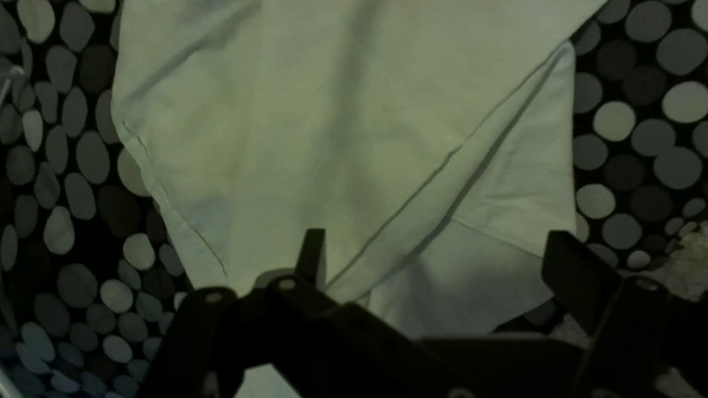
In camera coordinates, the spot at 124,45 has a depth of 30.3 centimeters.
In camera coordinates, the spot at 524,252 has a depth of 25.3 centimeters.
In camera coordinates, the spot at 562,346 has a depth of 9.4 centimeters.
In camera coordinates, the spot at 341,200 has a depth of 29.0 centimeters.
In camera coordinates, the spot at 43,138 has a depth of 40.6 centimeters.
